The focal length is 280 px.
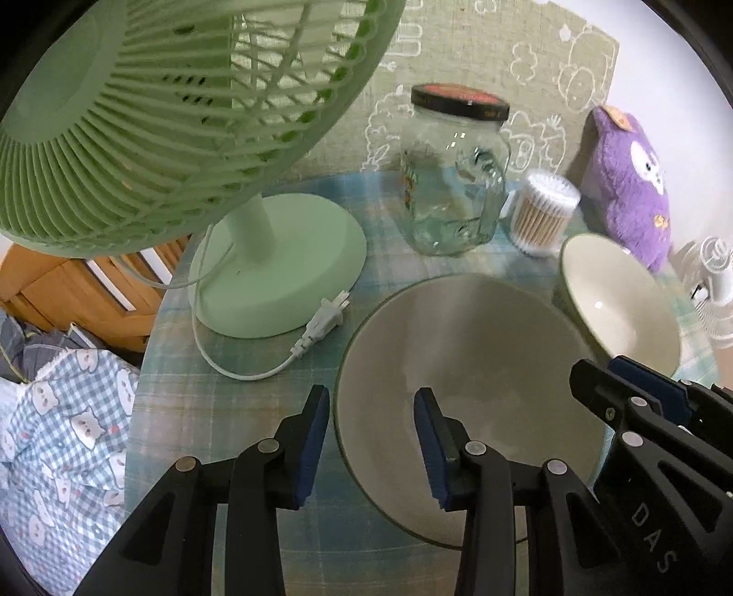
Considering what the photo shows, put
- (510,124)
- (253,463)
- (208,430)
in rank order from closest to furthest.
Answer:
(253,463) → (208,430) → (510,124)

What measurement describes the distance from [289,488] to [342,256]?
7.36 inches

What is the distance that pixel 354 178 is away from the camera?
0.984 ft

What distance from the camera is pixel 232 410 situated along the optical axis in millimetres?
169

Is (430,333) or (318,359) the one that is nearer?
(430,333)

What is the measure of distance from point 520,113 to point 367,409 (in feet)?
1.145

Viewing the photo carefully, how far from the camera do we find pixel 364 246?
0.243 metres

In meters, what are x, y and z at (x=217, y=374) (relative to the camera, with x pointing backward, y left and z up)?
(-0.184, 0.112, -0.040)

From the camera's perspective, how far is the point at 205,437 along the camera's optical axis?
0.516ft

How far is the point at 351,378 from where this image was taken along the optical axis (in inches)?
4.42

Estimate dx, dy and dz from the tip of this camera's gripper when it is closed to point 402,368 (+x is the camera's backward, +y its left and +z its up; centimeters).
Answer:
(-0.5, -1.6, 1.1)

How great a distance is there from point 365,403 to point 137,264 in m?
0.452

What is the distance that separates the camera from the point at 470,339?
0.475ft

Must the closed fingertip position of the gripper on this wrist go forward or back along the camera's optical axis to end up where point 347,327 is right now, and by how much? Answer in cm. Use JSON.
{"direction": "forward", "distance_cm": 7.3}

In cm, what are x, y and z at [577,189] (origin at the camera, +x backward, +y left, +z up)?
(-30.7, -31.7, 19.7)

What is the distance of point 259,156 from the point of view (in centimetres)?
8.7

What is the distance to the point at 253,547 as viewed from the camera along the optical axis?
0.134 feet

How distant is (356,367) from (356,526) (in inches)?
3.92

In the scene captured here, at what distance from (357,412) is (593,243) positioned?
8.18 inches

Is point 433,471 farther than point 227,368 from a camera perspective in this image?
No

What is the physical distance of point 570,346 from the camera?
0.116 meters

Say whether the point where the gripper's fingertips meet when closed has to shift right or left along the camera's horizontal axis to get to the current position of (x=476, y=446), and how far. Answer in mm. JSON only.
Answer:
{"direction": "right", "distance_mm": 33}

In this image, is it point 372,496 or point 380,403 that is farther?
point 380,403

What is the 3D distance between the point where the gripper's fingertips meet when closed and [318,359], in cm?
7.0

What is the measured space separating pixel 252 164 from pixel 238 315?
0.437 ft

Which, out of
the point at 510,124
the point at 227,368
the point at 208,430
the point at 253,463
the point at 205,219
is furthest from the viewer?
the point at 510,124

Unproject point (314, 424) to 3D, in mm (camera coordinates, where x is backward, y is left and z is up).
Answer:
(-92, 19, -36)
